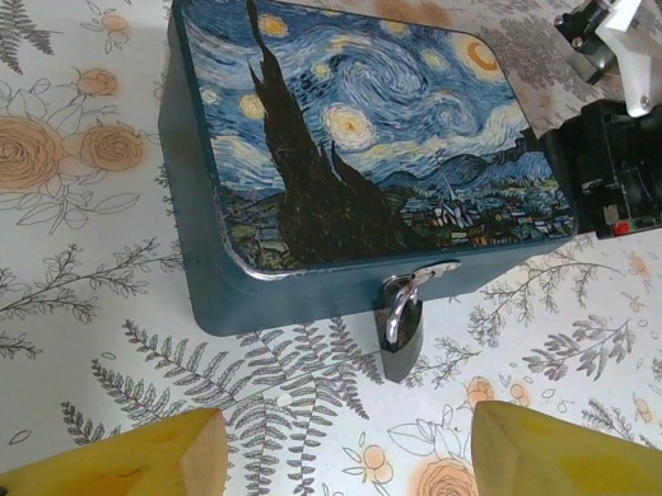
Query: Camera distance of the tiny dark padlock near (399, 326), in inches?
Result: 8.6
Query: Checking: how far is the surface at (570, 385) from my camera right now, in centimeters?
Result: 28.8
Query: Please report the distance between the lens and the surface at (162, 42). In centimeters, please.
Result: 27.9
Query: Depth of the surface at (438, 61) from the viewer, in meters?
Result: 0.247
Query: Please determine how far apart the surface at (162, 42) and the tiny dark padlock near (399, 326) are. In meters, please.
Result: 0.205
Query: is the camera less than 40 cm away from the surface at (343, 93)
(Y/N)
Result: Y
